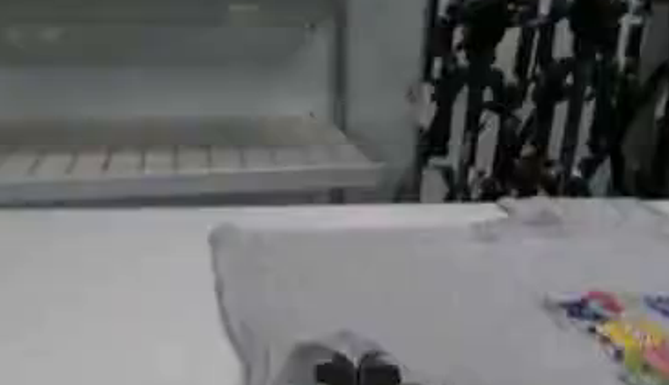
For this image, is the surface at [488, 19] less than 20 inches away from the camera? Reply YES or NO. NO
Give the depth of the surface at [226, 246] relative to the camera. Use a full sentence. The z-distance from the camera to the surface at [226, 246] is 58.8 centimetres.
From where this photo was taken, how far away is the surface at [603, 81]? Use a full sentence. Measured from the camera, the surface at [603, 81] is 140.9 centimetres away.
